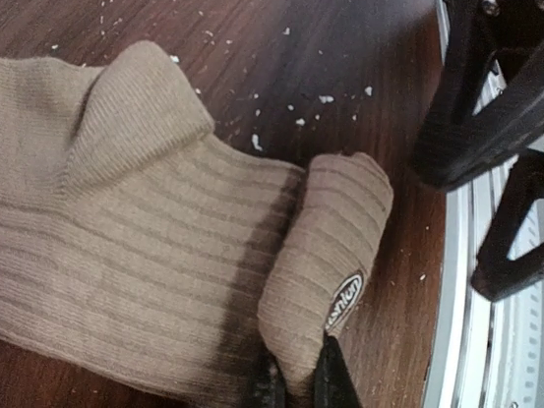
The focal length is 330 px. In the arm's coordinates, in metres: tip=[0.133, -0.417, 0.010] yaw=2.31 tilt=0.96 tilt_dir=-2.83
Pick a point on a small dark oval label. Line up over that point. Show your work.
Small dark oval label: pixel (347, 295)
Going straight down, the gripper lands at: (299, 350)
Offset right in the picture ≈ 0.009 m
Offset up in the picture ≈ 0.017 m
Picture right, in the arm's axes = (cos(yaw), sin(yaw)) = (cos(2.31), sin(2.31)) = (-0.674, 0.739)
Picture up, in the arm's axes = (-sin(yaw), cos(yaw)) = (-0.739, -0.674)
Move = offset right · picture right + offset up · picture up = 0.009 · (-0.674, 0.739) + 0.017 · (-0.739, -0.674) = (-0.019, -0.005) m
New position = tip + move = (0.133, -0.417) + (-0.019, -0.005) = (0.114, -0.422) m
Length of the move = √((-0.019)² + (-0.005)²) = 0.01965 m
Lined up before the move (within 0.02 m)? 0.01965 < 0.02, so yes
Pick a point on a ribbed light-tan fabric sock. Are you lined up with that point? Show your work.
Ribbed light-tan fabric sock: pixel (128, 235)
Going straight down, the gripper lands at: (299, 350)
Offset right in the picture ≈ -0.053 m
Offset up in the picture ≈ 0.029 m
Picture right, in the arm's axes = (cos(yaw), sin(yaw)) = (cos(2.31), sin(2.31)) = (-0.674, 0.739)
Picture up, in the arm's axes = (-sin(yaw), cos(yaw)) = (-0.739, -0.674)
Move = offset right · picture right + offset up · picture up = -0.053 · (-0.674, 0.739) + 0.029 · (-0.739, -0.674) = (0.014, -0.059) m
New position = tip + move = (0.133, -0.417) + (0.014, -0.059) = (0.147, -0.476) m
Length of the move = √(0.014² + (-0.059)²) = 0.061 m
Lined up (within 0.02 m)? 0.061 ≥ 0.02, so no
